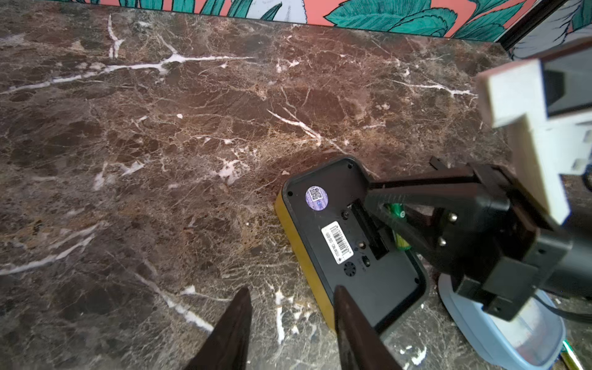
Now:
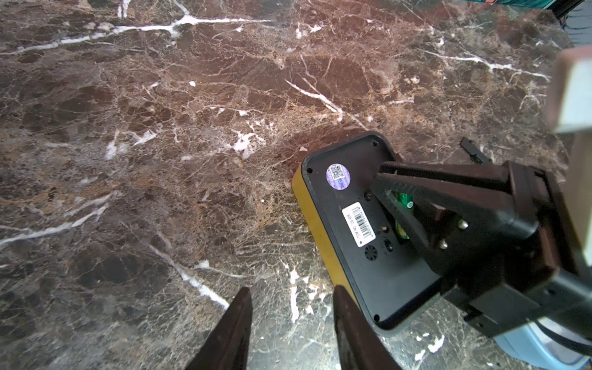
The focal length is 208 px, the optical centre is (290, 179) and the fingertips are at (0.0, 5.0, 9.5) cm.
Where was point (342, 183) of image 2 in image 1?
[320, 204]
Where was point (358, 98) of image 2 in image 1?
[334, 124]
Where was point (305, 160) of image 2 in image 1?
[285, 184]
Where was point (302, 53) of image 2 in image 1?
[282, 86]
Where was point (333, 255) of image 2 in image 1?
[314, 274]
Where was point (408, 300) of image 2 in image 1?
[388, 312]
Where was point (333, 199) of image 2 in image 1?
[312, 220]
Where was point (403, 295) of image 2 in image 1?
[383, 308]
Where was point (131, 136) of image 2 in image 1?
[119, 167]
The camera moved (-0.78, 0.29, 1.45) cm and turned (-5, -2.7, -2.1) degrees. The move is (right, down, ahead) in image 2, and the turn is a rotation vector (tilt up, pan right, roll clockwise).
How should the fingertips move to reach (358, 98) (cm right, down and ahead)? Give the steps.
Same point in image 1: (334, 124)
Lens distortion: small, but non-square pixels can throw off triangulation
Depth: about 26.8 cm
Right of the camera: about 8.7 cm
Down from the camera: about -9.8 cm
From the fingertips = (right, down, depth) - fingertips = (8.7, -9.8, 26.8) - (0.0, 5.0, 9.5) = (8.7, -14.8, 17.3) cm
Is that point where the fingertips would close? no
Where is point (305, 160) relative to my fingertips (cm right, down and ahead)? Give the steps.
Same point in image 1: (285, 184)
Lens distortion: small
Corrected for the turn = (285, 184) rotated by (5, 2.7, 2.1) degrees = (295, 166)
Shift in x = 295 - 305 = -10 px
Pixels from centre = 295 - 290 = 5 px
Depth = (focal length * move right - pixels from centre * move ahead) / shift = (208 * (-0.78) - 5 * 1.45) / (-10) = (-162.24 - 7.25) / (-10) = -169.49 / (-10) = 16.9 cm
Right of the camera = (x - centre x) * depth / focal length = (305 - 290) * 16.9 / 208 = 1.2 cm
Down from the camera = (y - centre y) * depth / focal length = (160 - 179) * 16.9 / 208 = -1.5 cm
From the fingertips = (right, down, depth) - fingertips = (1.2, -1.5, 16.9) - (0.0, 5.0, 9.5) = (1.2, -6.5, 7.4) cm
Is that point where the fingertips would close? no
